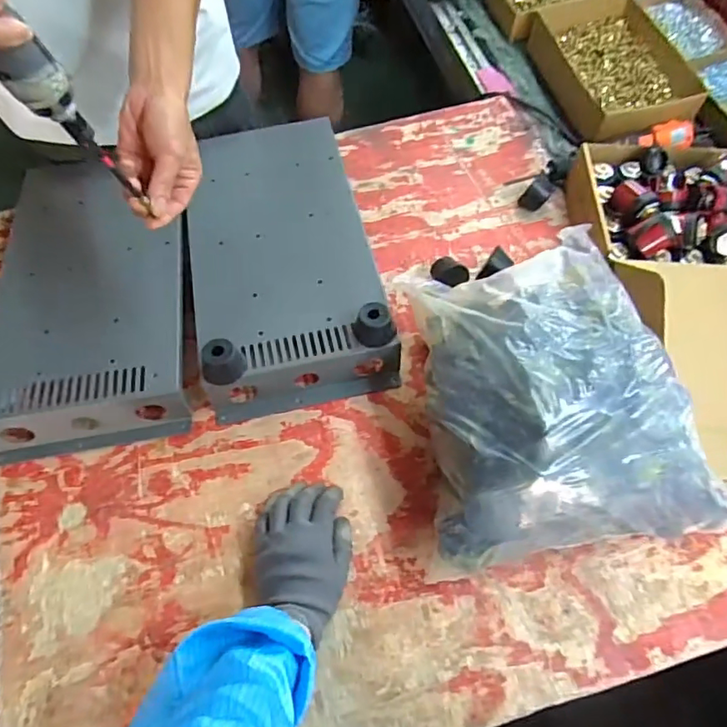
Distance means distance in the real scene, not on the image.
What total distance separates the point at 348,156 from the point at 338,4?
2.217 feet

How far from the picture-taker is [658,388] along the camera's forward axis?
0.51 meters

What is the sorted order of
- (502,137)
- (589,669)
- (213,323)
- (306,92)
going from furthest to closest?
(306,92) > (502,137) > (213,323) > (589,669)

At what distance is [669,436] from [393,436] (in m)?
0.28

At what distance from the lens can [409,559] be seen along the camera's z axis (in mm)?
594

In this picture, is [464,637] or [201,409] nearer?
[464,637]

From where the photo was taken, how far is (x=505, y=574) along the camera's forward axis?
1.901ft

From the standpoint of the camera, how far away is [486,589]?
57.4 centimetres

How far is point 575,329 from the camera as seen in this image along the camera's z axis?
526 millimetres

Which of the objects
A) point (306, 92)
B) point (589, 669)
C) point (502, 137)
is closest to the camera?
point (589, 669)

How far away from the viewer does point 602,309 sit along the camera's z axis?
55.1 centimetres

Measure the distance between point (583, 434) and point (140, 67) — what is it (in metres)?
0.57

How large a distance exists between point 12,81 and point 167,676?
0.46m

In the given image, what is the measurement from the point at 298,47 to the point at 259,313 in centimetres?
100.9

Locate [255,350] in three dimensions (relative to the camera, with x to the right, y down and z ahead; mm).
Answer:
(-125, -15, 636)

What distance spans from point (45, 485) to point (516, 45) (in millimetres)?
1005

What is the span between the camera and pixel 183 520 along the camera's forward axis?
0.61m

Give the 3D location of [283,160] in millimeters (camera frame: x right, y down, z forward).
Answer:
(-120, -305, 828)

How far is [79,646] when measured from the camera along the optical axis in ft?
1.84

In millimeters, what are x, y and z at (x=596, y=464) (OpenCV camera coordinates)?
(204, 89, 481)

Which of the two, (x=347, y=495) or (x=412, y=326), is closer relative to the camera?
(x=347, y=495)

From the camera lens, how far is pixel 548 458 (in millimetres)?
482

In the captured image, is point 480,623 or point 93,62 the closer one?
point 480,623
